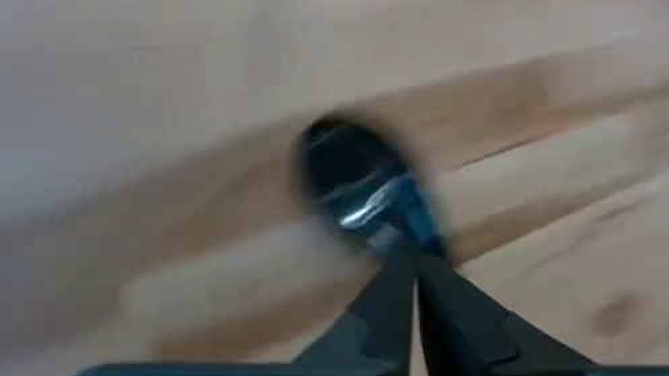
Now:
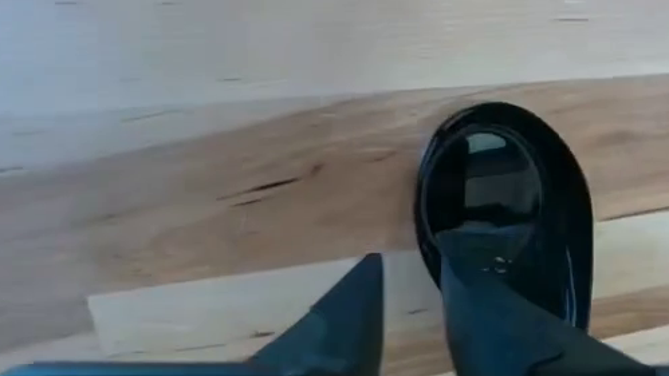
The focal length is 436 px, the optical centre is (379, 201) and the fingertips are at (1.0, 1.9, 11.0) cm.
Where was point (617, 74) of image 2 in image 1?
[416, 82]
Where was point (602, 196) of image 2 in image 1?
[444, 154]
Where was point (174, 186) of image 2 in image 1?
[161, 200]
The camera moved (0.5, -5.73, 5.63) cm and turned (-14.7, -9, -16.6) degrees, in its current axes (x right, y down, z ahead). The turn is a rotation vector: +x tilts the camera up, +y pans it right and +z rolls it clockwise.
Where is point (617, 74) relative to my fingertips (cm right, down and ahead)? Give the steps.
Same point in image 1: (416, 82)
Lens distortion: small
Corrected for the turn = (416, 82) rotated by (14.7, 9, 16.6) degrees = (550, -26)
Disparity in y = -26 − 74 = -100 px
Pixels from centre = -26 − 201 = -227 px
Depth = (focal length × move down − pixels from centre × move ahead) / disparity = (436 × (-5.73) − (-227) × 5.63) / (-100) = (-2498.28 − (-1278.01)) / (-100) = -1220.27 / (-100) = 12.2 cm
Right of the camera = (x − centre x) × depth / focal length = (617 − 379) × 12.2 / 436 = 6.7 cm
Down from the camera = (y − centre y) × depth / focal length = (74 − 201) × 12.2 / 436 = -3.6 cm
From the fingertips = (right, down, depth) − fingertips = (6.7, -3.6, 12.2) − (1.0, 1.9, 11.0) = (5.7, -5.5, 1.2) cm
Between the fingers? no
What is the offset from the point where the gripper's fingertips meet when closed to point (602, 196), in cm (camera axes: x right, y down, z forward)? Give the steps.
Same point in image 1: (444, 154)
Lens distortion: small
Corrected for the turn = (444, 154) rotated by (14.7, 9, 16.6) degrees = (551, 66)
Disparity in y = 66 − 196 = -130 px
Pixels from centre = 66 − 201 = -135 px
Depth = (focal length × move down − pixels from centre × move ahead) / disparity = (436 × (-5.73) − (-135) × 5.63) / (-130) = (-2498.28 − (-760.05)) / (-130) = -1738.23 / (-130) = 13.4 cm
Right of the camera = (x − centre x) × depth / focal length = (602 − 379) × 13.4 / 436 = 6.9 cm
Down from the camera = (y − centre y) × depth / focal length = (196 − 201) × 13.4 / 436 = -0.2 cm
From the fingertips = (right, down, depth) − fingertips = (6.9, -0.2, 13.4) − (1.0, 1.9, 11.0) = (5.9, -2.1, 2.4) cm
Between the fingers? no
